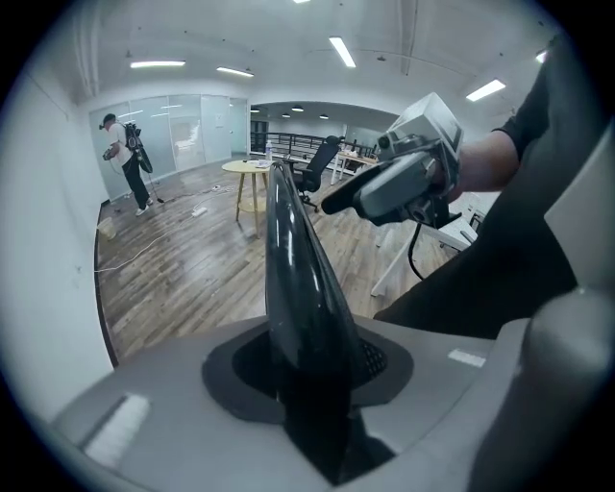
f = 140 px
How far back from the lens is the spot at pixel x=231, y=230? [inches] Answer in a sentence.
The spot at pixel x=231, y=230 sits 59.5in from the camera.
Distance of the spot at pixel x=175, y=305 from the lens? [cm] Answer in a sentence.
The spot at pixel x=175, y=305 is at a depth of 79.6cm.
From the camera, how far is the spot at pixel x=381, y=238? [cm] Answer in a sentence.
The z-distance from the camera to the spot at pixel x=381, y=238 is 161.8cm.
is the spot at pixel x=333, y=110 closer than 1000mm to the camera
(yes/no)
No.
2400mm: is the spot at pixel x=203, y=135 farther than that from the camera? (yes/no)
Yes.
